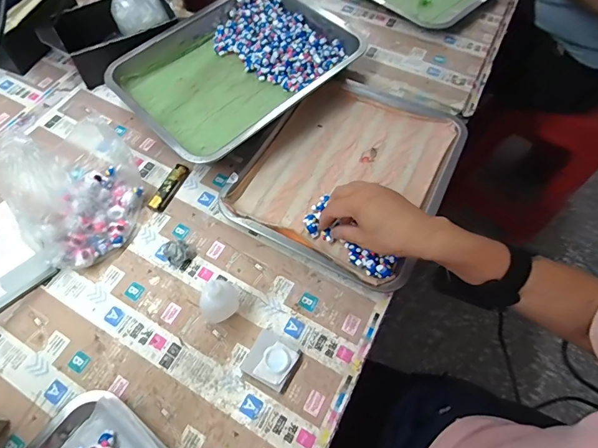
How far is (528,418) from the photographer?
48.0 centimetres

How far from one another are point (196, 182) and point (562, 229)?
47.36 inches

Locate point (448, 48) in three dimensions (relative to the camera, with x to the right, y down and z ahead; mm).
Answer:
(241, -287, 635)

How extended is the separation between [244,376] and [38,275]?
279 millimetres

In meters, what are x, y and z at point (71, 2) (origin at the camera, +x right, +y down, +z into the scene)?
(-0.406, -0.396, 0.620)

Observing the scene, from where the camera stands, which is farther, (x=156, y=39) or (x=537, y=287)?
(x=156, y=39)

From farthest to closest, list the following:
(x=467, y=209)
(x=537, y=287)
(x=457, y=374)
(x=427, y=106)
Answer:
(x=467, y=209)
(x=457, y=374)
(x=427, y=106)
(x=537, y=287)

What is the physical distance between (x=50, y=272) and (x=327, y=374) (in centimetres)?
35.2

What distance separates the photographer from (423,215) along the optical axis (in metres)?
0.402

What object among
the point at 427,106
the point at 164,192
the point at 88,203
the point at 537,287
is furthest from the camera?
the point at 427,106

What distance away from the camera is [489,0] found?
0.697 meters

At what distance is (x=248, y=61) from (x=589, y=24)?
641mm

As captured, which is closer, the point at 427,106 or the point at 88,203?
the point at 88,203

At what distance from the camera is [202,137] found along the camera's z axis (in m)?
0.540

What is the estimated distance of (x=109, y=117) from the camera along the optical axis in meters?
0.562

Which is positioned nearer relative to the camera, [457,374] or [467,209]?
[457,374]

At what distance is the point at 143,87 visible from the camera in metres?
0.564

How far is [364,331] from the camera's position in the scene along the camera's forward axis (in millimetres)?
436

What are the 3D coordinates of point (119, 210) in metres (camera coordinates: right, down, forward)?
(-0.236, -0.018, 0.462)

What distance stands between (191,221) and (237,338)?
0.554ft

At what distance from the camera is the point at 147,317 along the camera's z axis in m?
0.418

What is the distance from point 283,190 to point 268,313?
0.593ft

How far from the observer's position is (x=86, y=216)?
44.1 centimetres
